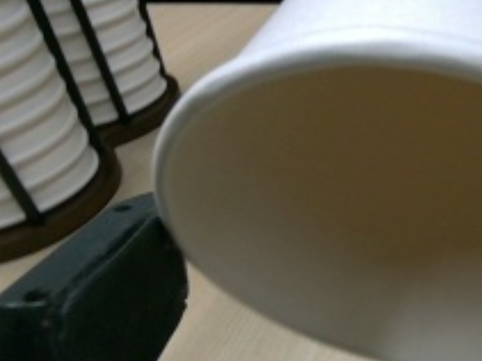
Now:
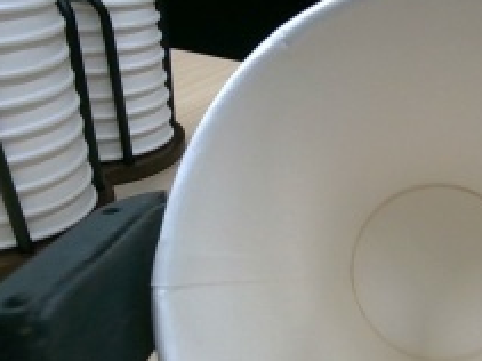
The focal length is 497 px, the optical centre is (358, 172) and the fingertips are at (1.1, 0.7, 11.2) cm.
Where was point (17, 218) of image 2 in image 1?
[19, 191]
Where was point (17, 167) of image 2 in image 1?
[4, 140]
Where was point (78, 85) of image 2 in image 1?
[51, 47]
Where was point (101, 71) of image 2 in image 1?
[73, 30]
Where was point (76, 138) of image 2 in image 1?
[60, 101]
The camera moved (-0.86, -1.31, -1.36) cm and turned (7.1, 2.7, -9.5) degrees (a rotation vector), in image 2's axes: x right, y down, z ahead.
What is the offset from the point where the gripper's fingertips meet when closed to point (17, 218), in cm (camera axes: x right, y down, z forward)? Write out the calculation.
Same point in image 1: (19, 191)
Lens distortion: small
Without the rotation = (19, 191) rotated by (-7.1, -2.7, 9.5) degrees = (-22, 194)
Shift in x = -22 - 17 = -39 px
Pixels from centre = -22 - 358 = -380 px
Depth = (focal length × move right - pixels from centre × move ahead) / shift = (497 × (-0.86) - (-380) × (-1.36)) / (-39) = (-427.42 - 516.8) / (-39) = -944.22 / (-39) = 24.2 cm
Right of the camera ≈ -16.8 cm
Down from the camera ≈ 2.3 cm
Offset = (right, down, depth) - fingertips = (-16.8, 2.3, 24.2) - (1.1, 0.7, 11.2) = (-17.9, 1.6, 13.0) cm
Would the fingertips close on that exact spot? no
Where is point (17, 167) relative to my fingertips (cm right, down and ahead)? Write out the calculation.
Same point in image 1: (4, 140)
Lens distortion: small
Without the rotation = (4, 140) rotated by (-7.1, -2.7, 9.5) degrees = (-24, 140)
Shift in x = -24 - 17 = -41 px
Pixels from centre = -24 - 358 = -382 px
Depth = (focal length × move right - pixels from centre × move ahead) / shift = (497 × (-0.86) - (-382) × (-1.36)) / (-41) = (-427.42 - 519.52) / (-41) = -946.94 / (-41) = 23.1 cm
Right of the camera ≈ -16.1 cm
Down from the camera ≈ -0.2 cm
Offset = (right, down, depth) - fingertips = (-16.1, -0.2, 23.1) - (1.1, 0.7, 11.2) = (-17.2, -0.9, 11.9) cm
Would the fingertips close on that exact spot? no
